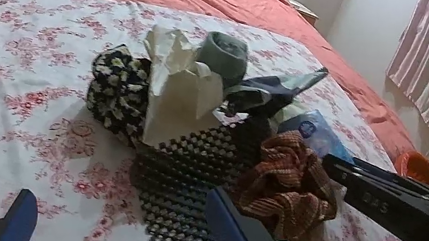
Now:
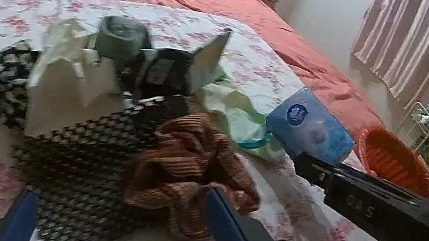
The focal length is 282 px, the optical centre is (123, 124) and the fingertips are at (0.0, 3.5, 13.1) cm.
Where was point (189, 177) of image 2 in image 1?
[293, 188]
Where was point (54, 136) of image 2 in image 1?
[172, 145]
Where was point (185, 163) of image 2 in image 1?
[292, 175]
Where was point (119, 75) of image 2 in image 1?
[224, 90]
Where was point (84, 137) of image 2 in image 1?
[196, 147]
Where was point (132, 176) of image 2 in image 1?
[248, 186]
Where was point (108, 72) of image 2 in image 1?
[218, 87]
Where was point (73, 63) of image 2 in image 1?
[192, 75]
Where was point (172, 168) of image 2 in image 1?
[284, 179]
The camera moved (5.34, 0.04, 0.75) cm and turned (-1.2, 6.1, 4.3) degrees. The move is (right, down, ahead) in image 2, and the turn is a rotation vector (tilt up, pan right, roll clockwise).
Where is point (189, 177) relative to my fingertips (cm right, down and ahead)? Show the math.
In image 1: (293, 188)
Lens distortion: too large to triangulate
Depth by eye: about 15.4 cm
Right of the camera = (x - centre x) * depth / focal length = (189 - 123) * 15.4 / 282 = 3.6 cm
Down from the camera = (y - centre y) * depth / focal length = (177 - 124) * 15.4 / 282 = 2.9 cm
From the fingertips = (right, down, depth) - fingertips = (3.6, 2.9, 15.4) - (0.0, 3.5, 13.1) = (3.6, -0.6, 2.3) cm
Between the fingers? no
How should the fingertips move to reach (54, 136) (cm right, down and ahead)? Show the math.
In image 1: (172, 145)
Lens distortion: small
Corrected for the turn = (172, 145) rotated by (1.2, -6.1, -4.3) degrees = (143, 136)
Shift in x = 143 - 54 = 89 px
Pixels from centre = 143 - 123 = 20 px
Depth = (focal length * move right - pixels from centre * move ahead) / shift = (282 * 5.34 - 20 * 0.75) / 89 = (1505.88 - 15) / 89 = 1490.88 / 89 = 16.8 cm
Right of the camera: about -4.3 cm
Down from the camera: about 0.7 cm
From the fingertips = (right, down, depth) - fingertips = (-4.3, 0.7, 16.8) - (0.0, 3.5, 13.1) = (-4.3, -2.8, 3.7) cm
Between the fingers? no
